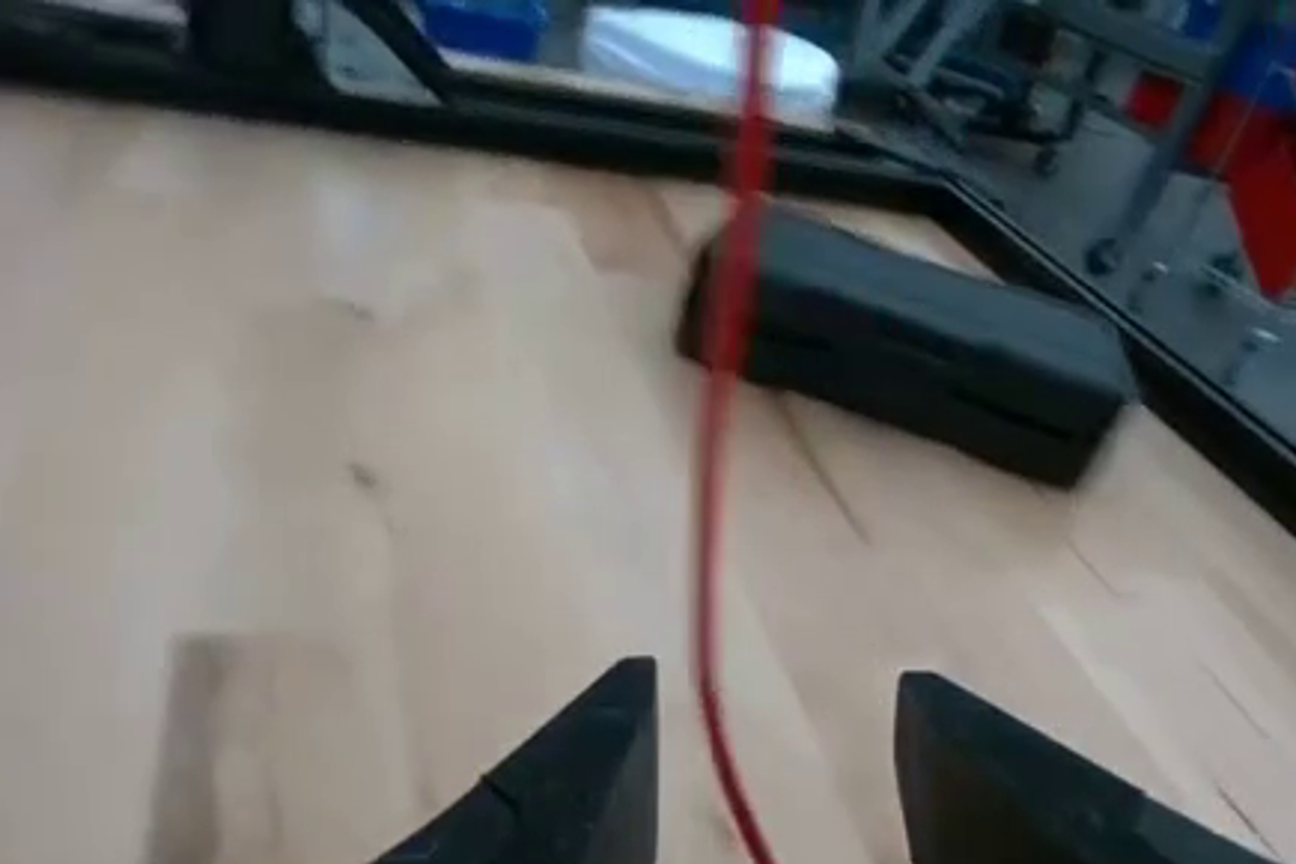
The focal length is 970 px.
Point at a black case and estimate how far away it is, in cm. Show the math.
Position in the image: (957, 356)
Edges: (760, 290), (1115, 413)
Size in the image = √((1115 - 760)² + (413 - 290)²) = 376 px
Actual size ≈ 12.4 cm
Depth = focal length × actual size / size in the image = 970 × 12.4 / 376 = 32.0 cm
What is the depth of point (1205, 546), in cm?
32.7
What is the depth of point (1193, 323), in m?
2.898
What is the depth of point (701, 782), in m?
0.199
